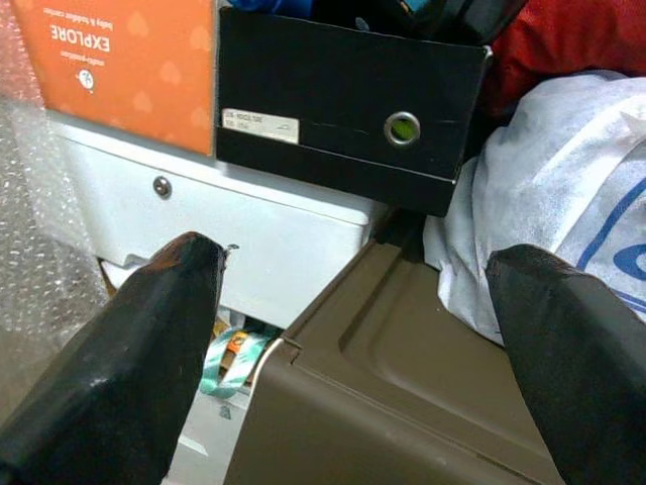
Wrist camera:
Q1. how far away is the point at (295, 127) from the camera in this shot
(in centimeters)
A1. about 33.2 cm

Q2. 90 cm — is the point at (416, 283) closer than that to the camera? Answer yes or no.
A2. yes

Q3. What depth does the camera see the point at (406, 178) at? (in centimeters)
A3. about 31.8 cm

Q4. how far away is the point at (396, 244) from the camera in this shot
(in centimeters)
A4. about 39.6 cm

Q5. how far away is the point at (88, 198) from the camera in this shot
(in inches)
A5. about 17.9 in

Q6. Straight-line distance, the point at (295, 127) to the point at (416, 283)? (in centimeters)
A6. about 17.1 cm

